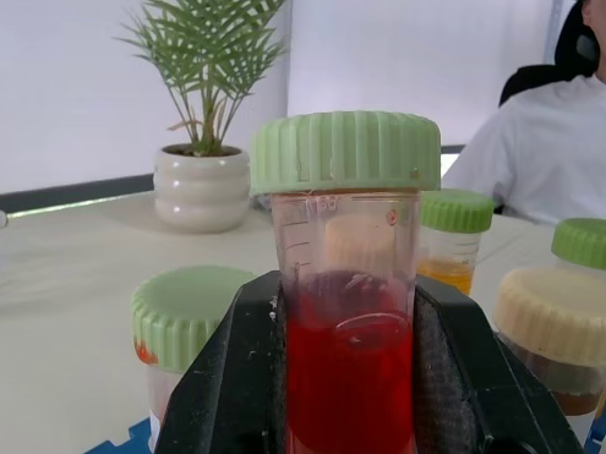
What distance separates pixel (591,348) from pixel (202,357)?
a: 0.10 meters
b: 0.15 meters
a
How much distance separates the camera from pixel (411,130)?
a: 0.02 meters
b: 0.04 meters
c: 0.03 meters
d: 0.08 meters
d
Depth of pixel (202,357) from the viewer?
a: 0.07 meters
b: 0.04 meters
a
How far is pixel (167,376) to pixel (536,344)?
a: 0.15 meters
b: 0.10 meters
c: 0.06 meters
b
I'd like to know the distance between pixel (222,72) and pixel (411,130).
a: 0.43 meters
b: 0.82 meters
a
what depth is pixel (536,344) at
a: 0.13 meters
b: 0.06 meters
a
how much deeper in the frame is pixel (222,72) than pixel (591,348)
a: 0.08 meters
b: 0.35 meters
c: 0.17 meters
b
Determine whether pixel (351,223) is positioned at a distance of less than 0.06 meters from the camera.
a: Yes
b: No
b
